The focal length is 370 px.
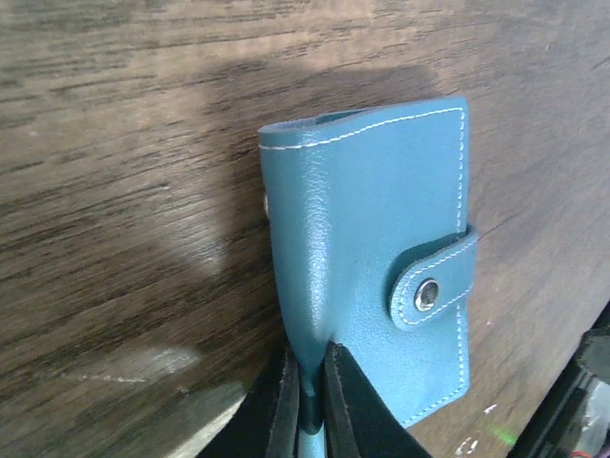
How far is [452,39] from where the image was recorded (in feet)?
0.389

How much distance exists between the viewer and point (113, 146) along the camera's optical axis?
64mm

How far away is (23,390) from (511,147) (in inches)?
7.16

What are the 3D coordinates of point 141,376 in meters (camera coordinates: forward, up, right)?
(0.076, -0.029, -0.034)

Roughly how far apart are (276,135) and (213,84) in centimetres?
1.9

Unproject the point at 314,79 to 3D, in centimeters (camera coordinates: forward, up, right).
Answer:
(8.7, 3.6, 0.1)

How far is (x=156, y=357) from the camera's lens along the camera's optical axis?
7.7 cm

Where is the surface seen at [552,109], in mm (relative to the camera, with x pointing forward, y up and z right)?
(183, 61, 120)

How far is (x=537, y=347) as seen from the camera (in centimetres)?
25.6

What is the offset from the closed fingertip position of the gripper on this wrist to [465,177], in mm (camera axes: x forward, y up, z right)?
(15, 51, 46)

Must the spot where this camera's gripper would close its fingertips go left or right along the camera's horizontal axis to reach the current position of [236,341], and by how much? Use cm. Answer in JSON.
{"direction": "left", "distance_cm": 1.8}

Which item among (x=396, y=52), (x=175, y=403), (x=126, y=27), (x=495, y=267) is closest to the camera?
(x=126, y=27)

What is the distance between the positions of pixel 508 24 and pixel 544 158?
0.262 feet

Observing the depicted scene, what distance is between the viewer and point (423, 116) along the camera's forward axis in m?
0.093

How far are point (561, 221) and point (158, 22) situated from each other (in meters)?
0.251

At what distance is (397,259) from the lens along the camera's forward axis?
9.8cm

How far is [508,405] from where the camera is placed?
242 mm

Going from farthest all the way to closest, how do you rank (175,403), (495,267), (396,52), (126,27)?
1. (495,267)
2. (396,52)
3. (175,403)
4. (126,27)

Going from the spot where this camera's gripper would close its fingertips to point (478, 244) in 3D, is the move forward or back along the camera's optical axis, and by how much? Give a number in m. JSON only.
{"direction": "forward", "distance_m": 0.068}

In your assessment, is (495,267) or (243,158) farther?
(495,267)

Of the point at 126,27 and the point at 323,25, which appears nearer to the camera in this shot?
the point at 126,27

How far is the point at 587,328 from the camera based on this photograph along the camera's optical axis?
0.352m

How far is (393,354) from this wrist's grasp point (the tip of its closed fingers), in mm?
26

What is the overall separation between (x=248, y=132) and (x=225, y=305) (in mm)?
39

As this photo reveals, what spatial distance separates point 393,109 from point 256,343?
0.065 metres

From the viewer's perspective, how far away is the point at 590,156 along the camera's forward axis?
0.239 m

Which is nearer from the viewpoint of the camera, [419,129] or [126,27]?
[126,27]
